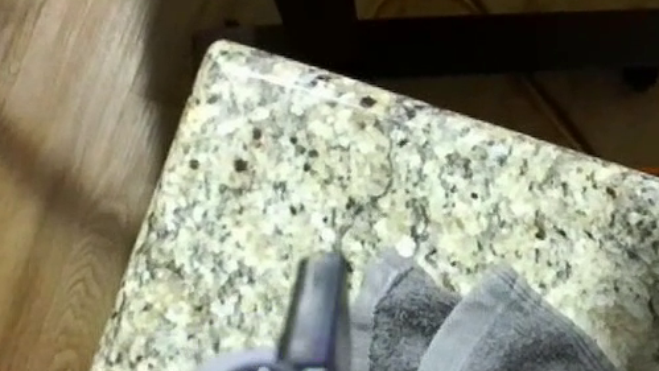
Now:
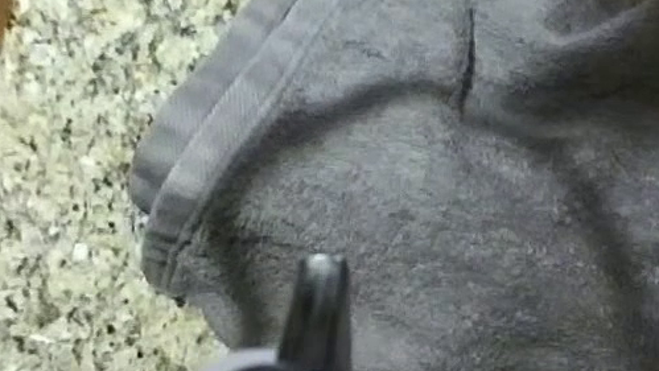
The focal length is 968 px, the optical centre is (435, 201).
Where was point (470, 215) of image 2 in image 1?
out of view
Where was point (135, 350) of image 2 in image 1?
out of view
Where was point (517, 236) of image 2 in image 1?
out of view
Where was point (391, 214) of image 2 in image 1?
out of view
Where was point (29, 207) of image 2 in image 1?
out of view
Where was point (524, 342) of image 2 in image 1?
out of view
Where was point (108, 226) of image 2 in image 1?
out of view
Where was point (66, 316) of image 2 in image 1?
out of view
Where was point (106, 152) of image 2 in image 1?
out of view
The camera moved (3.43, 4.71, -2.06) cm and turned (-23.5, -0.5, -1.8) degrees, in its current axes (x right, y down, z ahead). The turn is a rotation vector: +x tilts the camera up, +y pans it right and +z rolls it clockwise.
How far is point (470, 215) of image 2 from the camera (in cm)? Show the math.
Same point in image 1: out of view, so can't triangulate
Depth by eye: about 52.3 cm
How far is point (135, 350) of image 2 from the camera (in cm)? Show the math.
Same point in image 1: out of view, so can't triangulate
Depth by eye: about 53.9 cm
